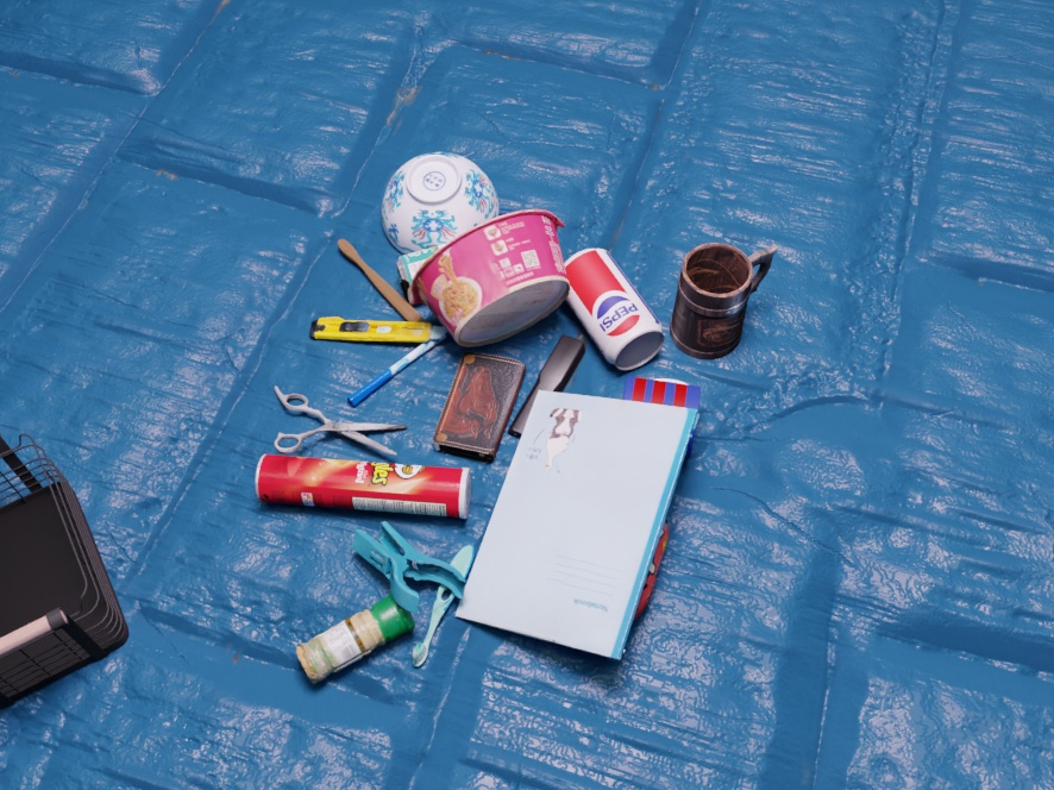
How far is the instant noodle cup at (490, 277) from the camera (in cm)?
118.3
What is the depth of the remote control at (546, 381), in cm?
119.0
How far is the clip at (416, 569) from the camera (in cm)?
106.6
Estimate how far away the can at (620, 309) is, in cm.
120.9
